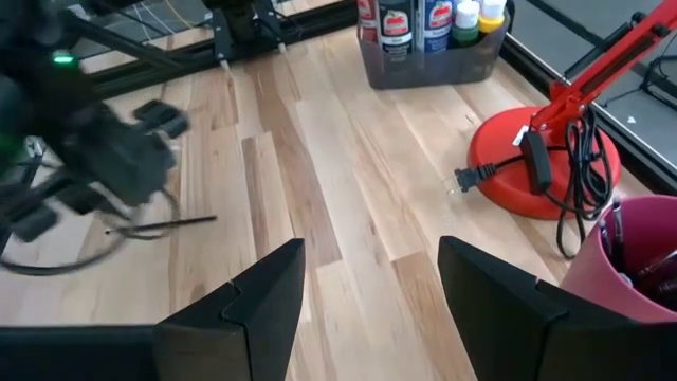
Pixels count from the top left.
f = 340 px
- Work out how far the translucent grey bin at (423, 68) is from the camera's viewpoint. (Unit: centimeters)
- The translucent grey bin at (423, 68) sits about 47.4 cm away.
- Estimate the distance between the camera and the point at (99, 151). (Unit: centimeters)
- Roughly 28.1 cm.
- Estimate how far from the lens the point at (453, 275) is. (Unit: centimeters)
- Somewhere near 9.4 cm.
- From where the camera is, is the point at (592, 241) the more distant one compared to the point at (425, 76)? Yes or no?
- No.
- From this vantage point, how far off is the point at (599, 187) in centimeters?
- That's 30.7 cm.
